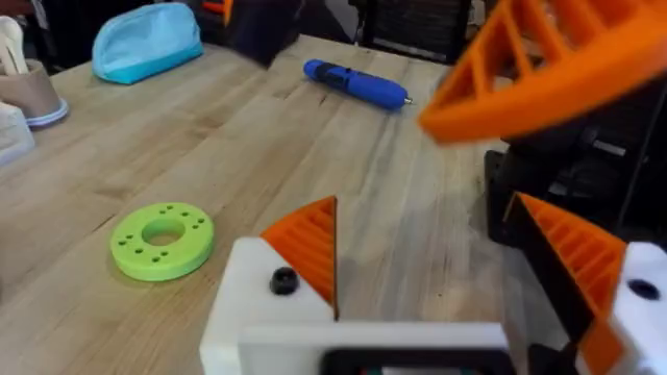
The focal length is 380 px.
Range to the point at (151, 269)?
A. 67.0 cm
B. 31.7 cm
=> B
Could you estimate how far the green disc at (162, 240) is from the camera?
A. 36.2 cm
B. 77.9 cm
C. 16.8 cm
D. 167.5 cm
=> A
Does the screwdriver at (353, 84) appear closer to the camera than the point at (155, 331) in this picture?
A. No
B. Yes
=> A
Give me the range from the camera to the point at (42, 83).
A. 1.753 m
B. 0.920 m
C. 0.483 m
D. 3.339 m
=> C
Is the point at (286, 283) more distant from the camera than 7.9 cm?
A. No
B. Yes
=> B
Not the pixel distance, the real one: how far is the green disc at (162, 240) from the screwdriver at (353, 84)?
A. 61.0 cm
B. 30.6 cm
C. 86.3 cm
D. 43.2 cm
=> D
